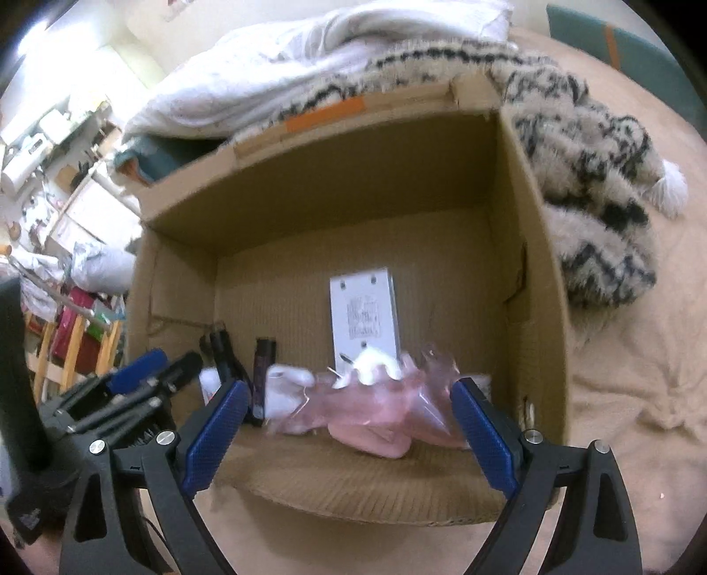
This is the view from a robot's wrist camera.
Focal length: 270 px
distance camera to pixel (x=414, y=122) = 11.3 centimeters.
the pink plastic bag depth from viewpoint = 14.5 centimeters.
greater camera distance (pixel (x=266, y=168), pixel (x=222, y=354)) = Pixel (x=222, y=354).
